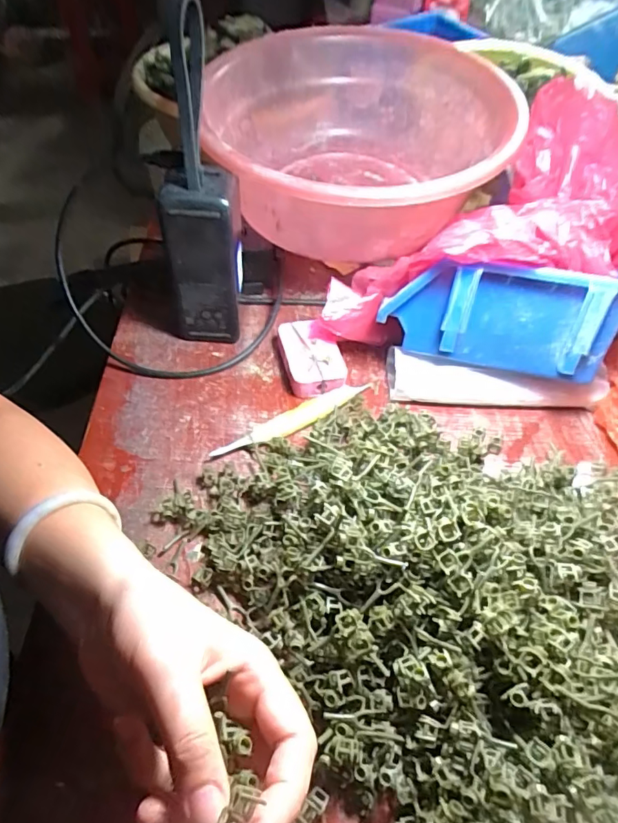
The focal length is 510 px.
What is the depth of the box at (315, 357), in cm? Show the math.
Opposite edges: (297, 321), (324, 393)
True span ≈ 6.6 cm
Apparent span = √((324 − 297)² + (393 − 321)²) = 77 px
Depth = focal length × true span ÷ apparent span = 510 × 6.6 ÷ 77 = 43.7 cm
